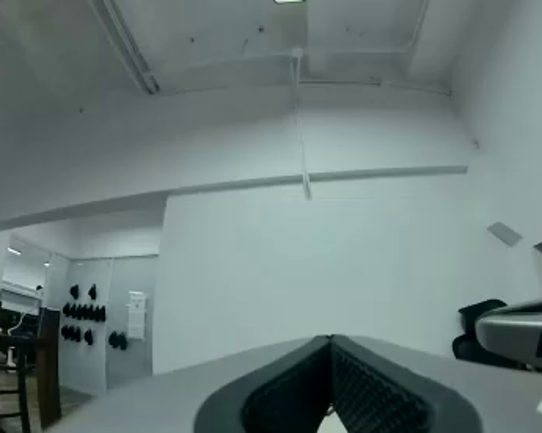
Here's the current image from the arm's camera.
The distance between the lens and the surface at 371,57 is 1.93 m.
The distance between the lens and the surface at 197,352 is 1.30 m.
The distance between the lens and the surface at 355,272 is 1.30 m.
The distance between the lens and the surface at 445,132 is 1.57 m.
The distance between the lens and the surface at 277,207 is 1.59 m.
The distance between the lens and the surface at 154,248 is 4.06 m.
